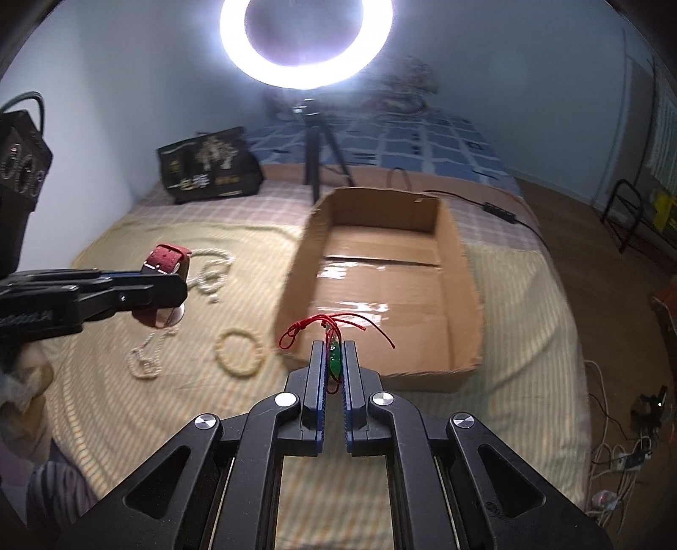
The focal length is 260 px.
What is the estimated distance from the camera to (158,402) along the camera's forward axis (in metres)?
0.22

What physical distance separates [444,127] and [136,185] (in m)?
1.20

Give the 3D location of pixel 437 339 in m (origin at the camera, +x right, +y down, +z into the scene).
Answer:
(0.106, 0.060, 0.248)

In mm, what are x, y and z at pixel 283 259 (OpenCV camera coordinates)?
(-69, -30, 354)

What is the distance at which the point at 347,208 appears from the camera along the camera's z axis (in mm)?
373

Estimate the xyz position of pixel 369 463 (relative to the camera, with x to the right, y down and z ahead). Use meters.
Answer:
(0.031, 0.154, 0.179)

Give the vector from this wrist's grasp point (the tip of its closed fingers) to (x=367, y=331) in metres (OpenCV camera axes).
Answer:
(0.034, 0.015, 0.134)

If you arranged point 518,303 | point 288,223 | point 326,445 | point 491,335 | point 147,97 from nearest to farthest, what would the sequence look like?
point 326,445, point 491,335, point 518,303, point 288,223, point 147,97

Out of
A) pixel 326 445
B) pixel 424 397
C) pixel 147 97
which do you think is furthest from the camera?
pixel 147 97

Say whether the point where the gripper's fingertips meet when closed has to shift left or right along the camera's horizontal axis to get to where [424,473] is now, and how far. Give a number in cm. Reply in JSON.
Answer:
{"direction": "right", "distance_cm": 2.0}

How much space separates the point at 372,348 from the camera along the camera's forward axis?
9.79 inches

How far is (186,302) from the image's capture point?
31.0cm

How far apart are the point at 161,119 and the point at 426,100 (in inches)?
38.83

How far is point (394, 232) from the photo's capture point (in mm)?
373

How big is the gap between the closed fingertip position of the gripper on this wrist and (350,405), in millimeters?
54

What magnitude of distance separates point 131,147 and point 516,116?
1860 millimetres

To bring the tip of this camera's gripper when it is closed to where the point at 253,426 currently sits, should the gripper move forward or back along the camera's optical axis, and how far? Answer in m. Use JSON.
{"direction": "back", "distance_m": 0.067}

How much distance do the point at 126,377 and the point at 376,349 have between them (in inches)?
12.13

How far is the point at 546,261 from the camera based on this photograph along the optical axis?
12.06 inches

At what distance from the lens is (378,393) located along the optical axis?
8.0cm

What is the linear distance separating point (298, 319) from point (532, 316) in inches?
11.12

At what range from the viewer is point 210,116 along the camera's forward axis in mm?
735

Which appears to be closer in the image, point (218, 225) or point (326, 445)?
point (326, 445)

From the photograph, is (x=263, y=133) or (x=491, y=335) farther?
(x=263, y=133)

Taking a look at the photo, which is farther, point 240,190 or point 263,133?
point 263,133

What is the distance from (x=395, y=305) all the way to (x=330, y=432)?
0.502 ft

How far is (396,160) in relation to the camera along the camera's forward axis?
0.63 meters
